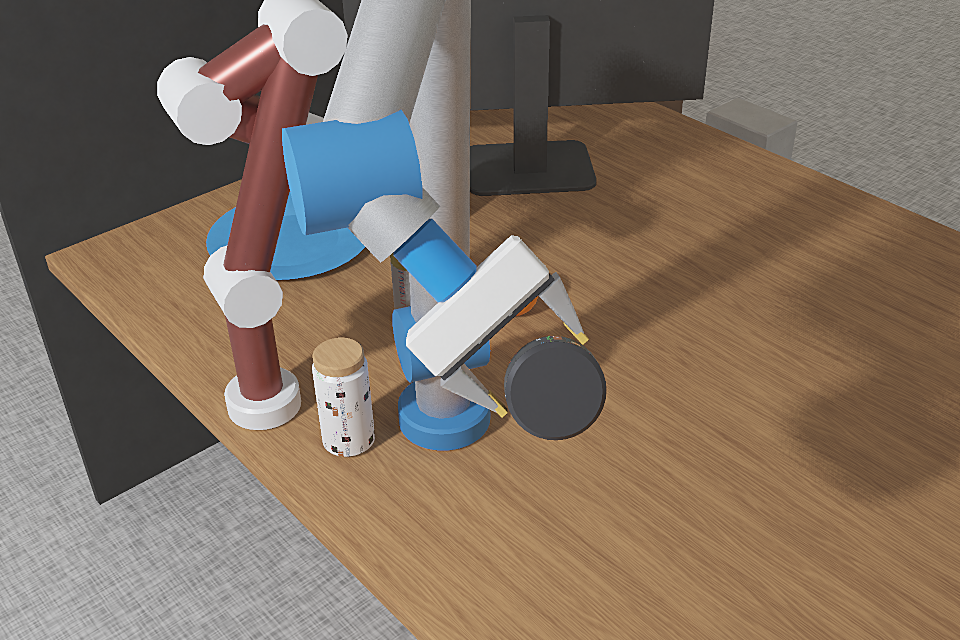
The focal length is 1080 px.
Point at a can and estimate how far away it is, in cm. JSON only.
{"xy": [554, 388], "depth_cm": 90.2}
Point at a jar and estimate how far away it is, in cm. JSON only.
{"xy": [343, 396], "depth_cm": 125.9}
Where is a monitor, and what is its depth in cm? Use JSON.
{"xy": [571, 70], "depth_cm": 178.1}
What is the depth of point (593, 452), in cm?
132.3
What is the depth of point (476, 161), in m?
1.90
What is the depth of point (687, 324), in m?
1.53
